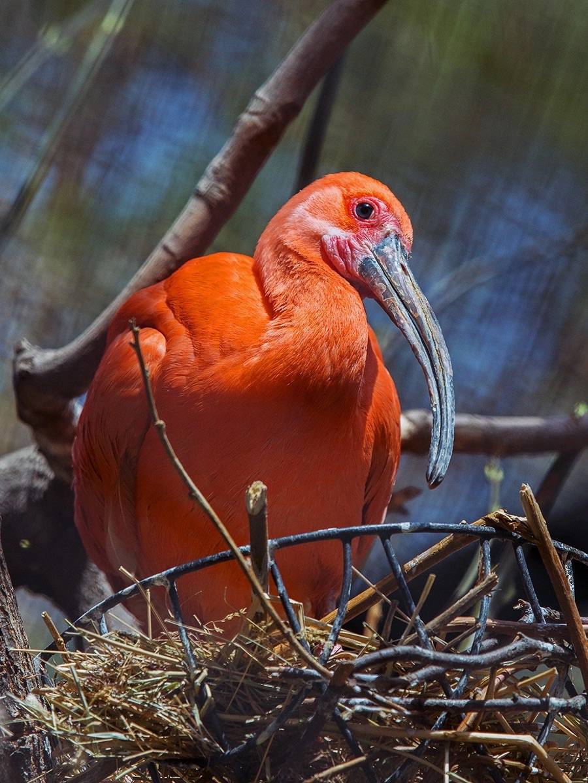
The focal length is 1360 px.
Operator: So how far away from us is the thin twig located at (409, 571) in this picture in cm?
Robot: The camera is 81.3 cm from the thin twig located at (409, 571).
